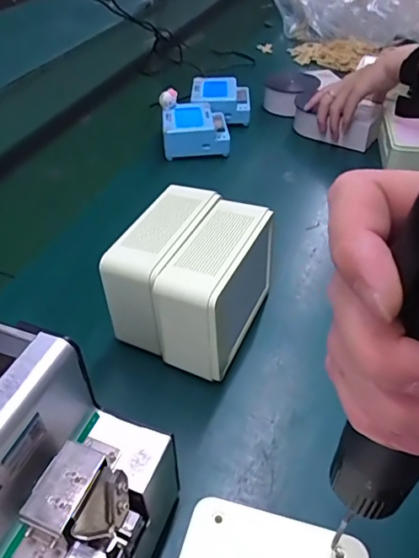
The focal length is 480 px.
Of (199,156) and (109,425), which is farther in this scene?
(199,156)

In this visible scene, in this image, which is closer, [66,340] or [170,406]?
[66,340]

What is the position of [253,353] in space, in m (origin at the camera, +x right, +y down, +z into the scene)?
(0.041, 0.070, 0.458)

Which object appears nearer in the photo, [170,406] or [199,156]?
[170,406]

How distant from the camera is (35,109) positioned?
1.018 meters

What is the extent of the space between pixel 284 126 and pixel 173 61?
16.08 inches

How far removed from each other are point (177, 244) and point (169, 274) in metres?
0.037

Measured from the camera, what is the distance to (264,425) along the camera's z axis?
0.398m

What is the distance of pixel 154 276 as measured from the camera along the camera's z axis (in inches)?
14.97

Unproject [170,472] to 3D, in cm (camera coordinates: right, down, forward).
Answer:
(-2.6, 12.9, 32.5)

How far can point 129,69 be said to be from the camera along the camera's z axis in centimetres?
109.0

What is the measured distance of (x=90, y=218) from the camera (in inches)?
24.28

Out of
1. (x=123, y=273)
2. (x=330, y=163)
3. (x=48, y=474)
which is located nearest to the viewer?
(x=48, y=474)

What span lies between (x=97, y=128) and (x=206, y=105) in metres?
0.211

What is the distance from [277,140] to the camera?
2.654 ft

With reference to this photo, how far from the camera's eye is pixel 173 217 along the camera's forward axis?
0.436 metres

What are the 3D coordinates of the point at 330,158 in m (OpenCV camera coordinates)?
(0.187, -0.188, 0.751)

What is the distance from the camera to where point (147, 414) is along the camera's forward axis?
402 millimetres

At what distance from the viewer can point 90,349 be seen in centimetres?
45.5

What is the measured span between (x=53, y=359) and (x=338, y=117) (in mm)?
597

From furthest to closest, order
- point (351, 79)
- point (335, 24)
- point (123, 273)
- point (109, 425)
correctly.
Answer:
point (335, 24) → point (351, 79) → point (123, 273) → point (109, 425)

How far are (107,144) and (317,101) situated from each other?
33.9cm

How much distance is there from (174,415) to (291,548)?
0.500 feet
